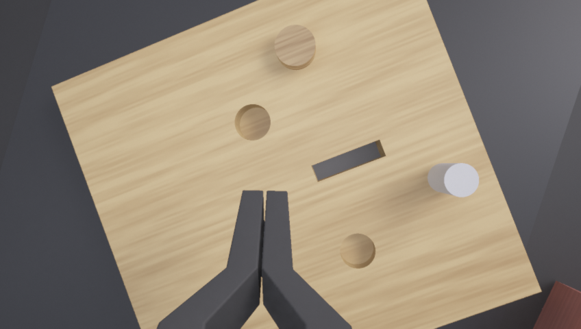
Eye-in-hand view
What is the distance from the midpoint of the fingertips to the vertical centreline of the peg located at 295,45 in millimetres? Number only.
74
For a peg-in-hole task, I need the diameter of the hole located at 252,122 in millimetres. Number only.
18
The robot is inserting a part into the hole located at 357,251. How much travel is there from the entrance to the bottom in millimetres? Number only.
9
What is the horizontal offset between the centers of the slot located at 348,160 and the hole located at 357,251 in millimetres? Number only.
45
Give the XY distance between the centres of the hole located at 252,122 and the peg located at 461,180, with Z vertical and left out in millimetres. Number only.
97
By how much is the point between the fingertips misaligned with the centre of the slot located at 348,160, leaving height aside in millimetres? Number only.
38
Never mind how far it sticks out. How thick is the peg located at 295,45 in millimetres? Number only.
20
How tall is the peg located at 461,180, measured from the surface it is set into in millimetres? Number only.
28
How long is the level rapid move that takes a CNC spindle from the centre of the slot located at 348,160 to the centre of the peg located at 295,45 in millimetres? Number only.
61
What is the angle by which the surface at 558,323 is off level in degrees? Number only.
90
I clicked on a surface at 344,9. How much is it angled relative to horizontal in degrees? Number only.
0
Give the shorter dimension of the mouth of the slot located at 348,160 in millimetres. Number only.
9
